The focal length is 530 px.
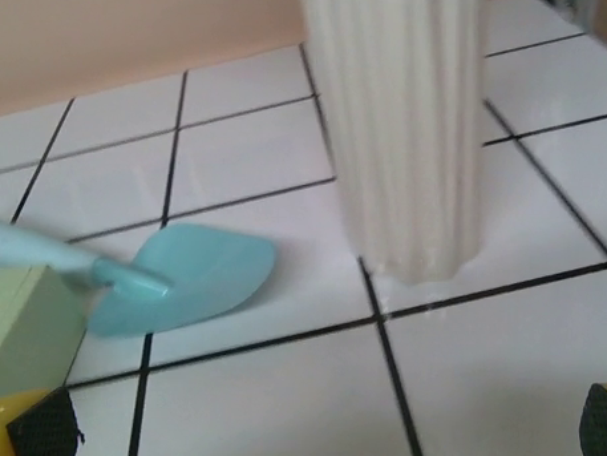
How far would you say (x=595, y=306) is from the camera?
19.8 cm

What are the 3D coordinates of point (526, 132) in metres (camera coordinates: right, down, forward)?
(0.124, -0.053, 0.288)

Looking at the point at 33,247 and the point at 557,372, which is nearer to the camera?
the point at 557,372

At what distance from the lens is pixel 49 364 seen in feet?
0.706

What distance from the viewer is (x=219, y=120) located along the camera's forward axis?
370mm

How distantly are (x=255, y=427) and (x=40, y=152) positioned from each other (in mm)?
292

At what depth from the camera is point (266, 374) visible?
0.678 ft

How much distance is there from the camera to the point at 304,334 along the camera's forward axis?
21.7cm

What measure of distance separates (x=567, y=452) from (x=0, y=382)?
0.194 metres

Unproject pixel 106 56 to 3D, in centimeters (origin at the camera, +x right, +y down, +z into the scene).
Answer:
(-17.1, -15.0, 45.8)

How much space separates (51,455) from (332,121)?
136mm

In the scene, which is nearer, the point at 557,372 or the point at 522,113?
the point at 557,372

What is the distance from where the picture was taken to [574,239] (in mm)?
224

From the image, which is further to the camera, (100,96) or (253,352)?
(100,96)

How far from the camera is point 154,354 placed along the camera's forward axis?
0.225 metres

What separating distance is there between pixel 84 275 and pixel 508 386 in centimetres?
19.6

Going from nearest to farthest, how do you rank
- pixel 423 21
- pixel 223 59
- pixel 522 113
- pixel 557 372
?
pixel 423 21 < pixel 557 372 < pixel 522 113 < pixel 223 59

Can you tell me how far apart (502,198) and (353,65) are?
125 millimetres

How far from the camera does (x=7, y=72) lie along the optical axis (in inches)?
18.08

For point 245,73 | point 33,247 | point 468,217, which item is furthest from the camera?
point 245,73

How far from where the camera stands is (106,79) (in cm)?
46.5

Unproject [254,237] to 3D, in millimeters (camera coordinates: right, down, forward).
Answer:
(-23, 4, 246)

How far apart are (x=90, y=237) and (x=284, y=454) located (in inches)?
6.98
